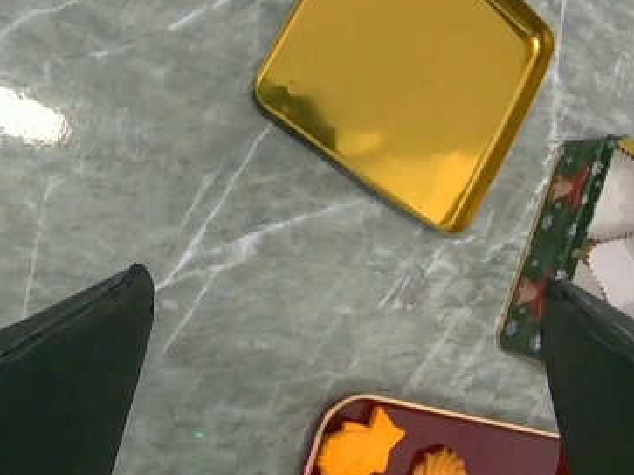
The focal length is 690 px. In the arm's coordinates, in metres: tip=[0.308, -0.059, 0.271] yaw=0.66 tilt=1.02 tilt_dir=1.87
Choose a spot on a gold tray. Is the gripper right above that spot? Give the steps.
Gold tray: pixel (406, 55)
Where the gripper would land: (130, 255)
Gap right in the picture: about 0.170 m
Gap up in the picture: about 0.133 m
Picture right, in the arm's axes = (cos(yaw), sin(yaw)) = (cos(0.66), sin(0.66)) = (0.790, 0.613)
Picture up, in the arm's axes = (-sin(yaw), cos(yaw)) = (-0.613, 0.790)
Move = gap right * picture right + gap up * picture up = 0.170 * (0.790, 0.613) + 0.133 * (-0.613, 0.790) = (0.053, 0.209) m
New position = tip + move = (0.308, -0.059) + (0.053, 0.209) = (0.361, 0.150) m
Distance to move = sqrt(0.053^2 + 0.209^2) = 0.216 m
Lined up (within 0.02 m)? 0.216 >= 0.02, so no
